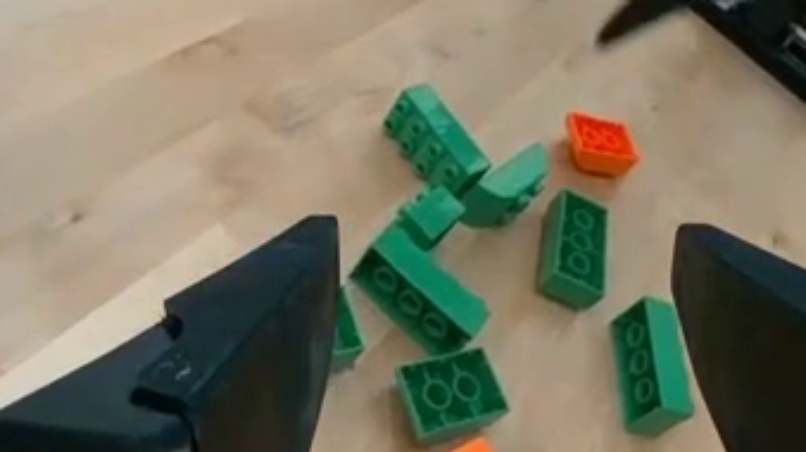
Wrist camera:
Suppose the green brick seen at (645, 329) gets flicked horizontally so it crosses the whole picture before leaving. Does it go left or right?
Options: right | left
left
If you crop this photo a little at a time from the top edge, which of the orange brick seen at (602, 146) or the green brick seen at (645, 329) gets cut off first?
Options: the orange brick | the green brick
the orange brick
